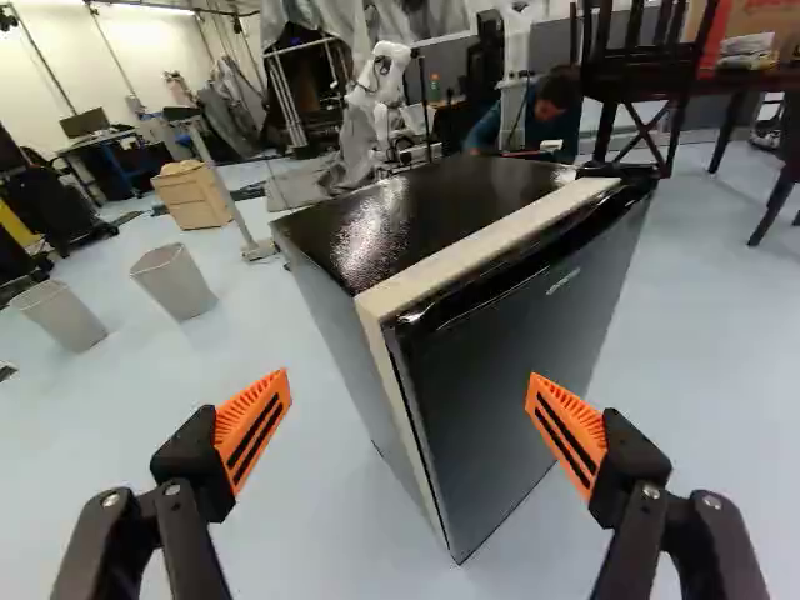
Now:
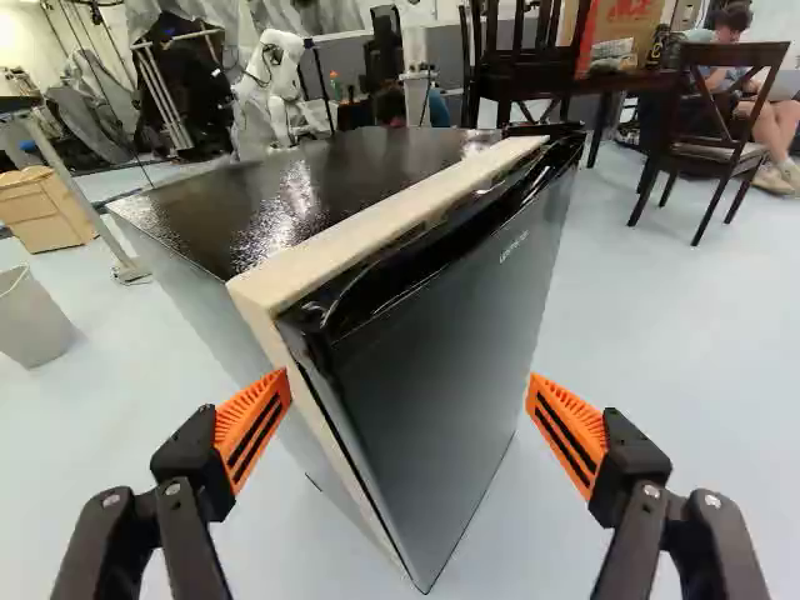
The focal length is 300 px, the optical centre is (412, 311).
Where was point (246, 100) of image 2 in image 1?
[356, 107]
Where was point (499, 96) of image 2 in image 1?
[605, 98]
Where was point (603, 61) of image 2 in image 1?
[733, 59]
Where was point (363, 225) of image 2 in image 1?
[445, 260]
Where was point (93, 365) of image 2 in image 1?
[223, 324]
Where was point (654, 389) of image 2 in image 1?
[739, 432]
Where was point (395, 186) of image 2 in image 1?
[474, 226]
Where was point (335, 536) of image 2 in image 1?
[391, 495]
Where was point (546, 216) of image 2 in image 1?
[607, 252]
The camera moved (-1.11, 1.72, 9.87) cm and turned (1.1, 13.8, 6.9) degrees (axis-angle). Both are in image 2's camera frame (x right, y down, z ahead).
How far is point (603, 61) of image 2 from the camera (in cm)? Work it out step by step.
Match in image 1: (733, 59)
Lens distortion: too large to triangulate
Depth by eye ≈ 175.9 cm
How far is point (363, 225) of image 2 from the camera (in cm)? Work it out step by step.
Match in image 1: (445, 260)
Lens distortion: small
With the camera's turn undone = (445, 260) rotated by (-1.1, -13.8, -6.9) degrees = (367, 266)
Parallax in y = 266 − 225 = 41 px
Pixels from centre = 266 − 311 = -45 px
Depth = (focal length × move down − pixels from centre × move ahead) ÷ parallax = (300 × 1.72 − (-45) × 9.87) ÷ 41 = (516 − (-444.15)) ÷ 41 = 960.15 ÷ 41 = 23.4 cm
